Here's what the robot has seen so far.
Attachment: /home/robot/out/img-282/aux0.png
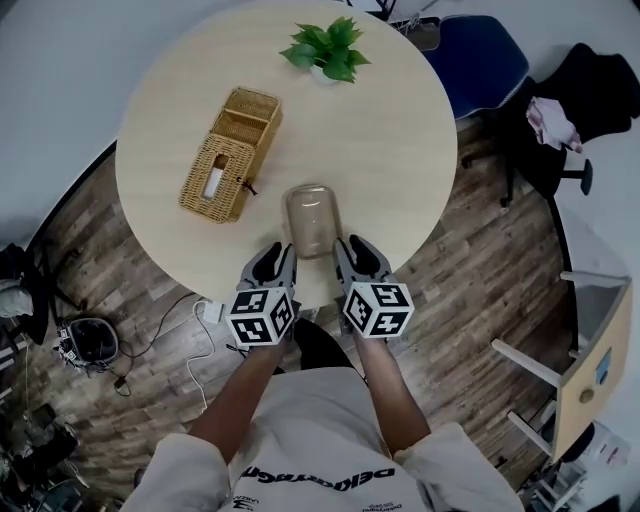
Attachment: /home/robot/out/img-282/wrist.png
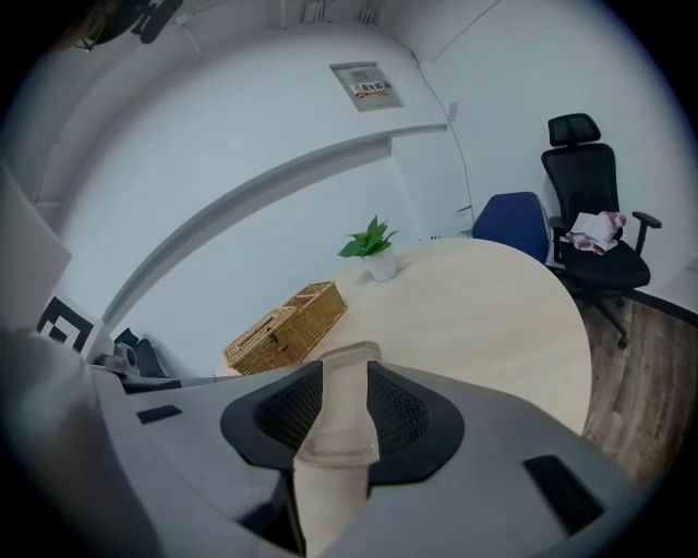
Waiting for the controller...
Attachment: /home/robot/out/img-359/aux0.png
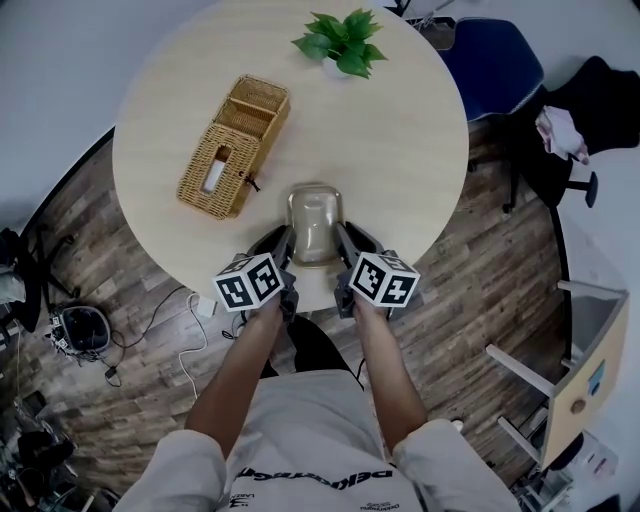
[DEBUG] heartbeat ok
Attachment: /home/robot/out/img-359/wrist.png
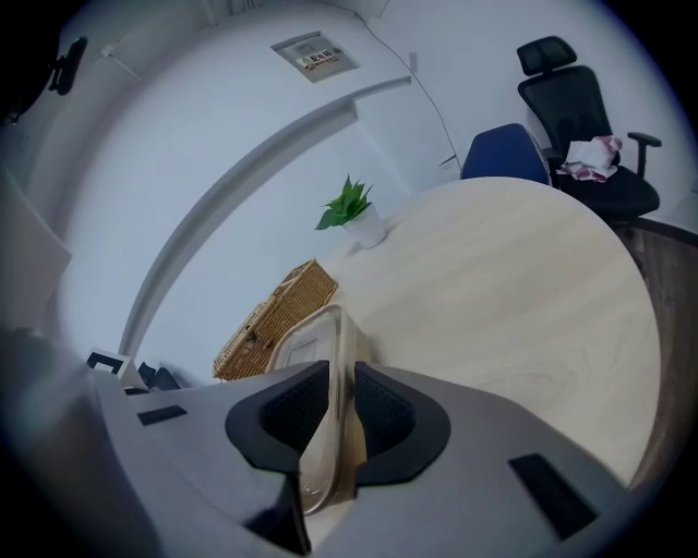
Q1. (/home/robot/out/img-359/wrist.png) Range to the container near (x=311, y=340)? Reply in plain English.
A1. I'd estimate 0.152 meters.

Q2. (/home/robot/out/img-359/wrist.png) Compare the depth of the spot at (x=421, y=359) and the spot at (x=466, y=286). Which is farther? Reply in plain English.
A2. The spot at (x=466, y=286) sits farther back.

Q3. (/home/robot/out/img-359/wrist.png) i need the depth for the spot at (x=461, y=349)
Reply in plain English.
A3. Roughly 0.119 meters from the viewpoint.

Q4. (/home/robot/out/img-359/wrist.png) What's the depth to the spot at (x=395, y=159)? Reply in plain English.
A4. Roughly 1.011 meters from the viewpoint.

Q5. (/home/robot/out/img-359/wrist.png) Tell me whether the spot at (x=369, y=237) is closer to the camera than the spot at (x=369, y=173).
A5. Yes.

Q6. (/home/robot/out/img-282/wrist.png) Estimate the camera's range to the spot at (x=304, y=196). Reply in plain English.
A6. About 1.026 meters.

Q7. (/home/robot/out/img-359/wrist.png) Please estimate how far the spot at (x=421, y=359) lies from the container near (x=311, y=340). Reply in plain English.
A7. That's roughly 0.107 meters.

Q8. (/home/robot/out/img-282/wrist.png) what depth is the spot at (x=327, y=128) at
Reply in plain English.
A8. I'd estimate 0.823 meters.

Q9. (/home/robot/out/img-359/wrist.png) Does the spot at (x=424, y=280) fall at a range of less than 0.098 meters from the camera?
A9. No.

